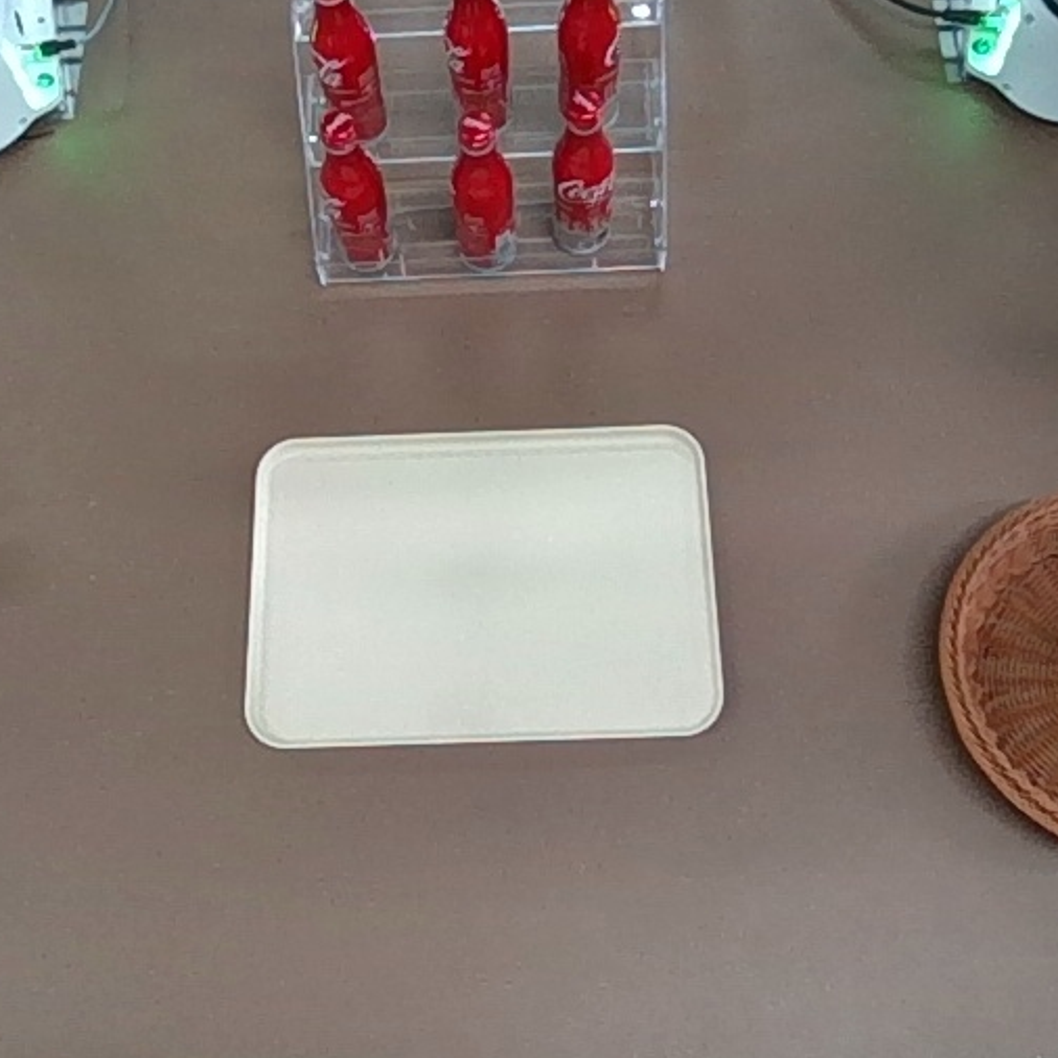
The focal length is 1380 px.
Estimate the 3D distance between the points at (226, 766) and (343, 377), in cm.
34.7
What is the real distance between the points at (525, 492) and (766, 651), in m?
0.23
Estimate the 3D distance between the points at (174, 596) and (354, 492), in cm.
17.0
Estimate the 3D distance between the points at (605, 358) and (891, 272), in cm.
26.5
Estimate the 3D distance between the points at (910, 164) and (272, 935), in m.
0.86
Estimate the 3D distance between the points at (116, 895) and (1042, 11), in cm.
106.2
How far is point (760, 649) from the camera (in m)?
1.09
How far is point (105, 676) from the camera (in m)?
1.11
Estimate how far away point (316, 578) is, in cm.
112.9
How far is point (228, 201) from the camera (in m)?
1.28
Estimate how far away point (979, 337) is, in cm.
118.5
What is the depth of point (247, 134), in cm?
130.3
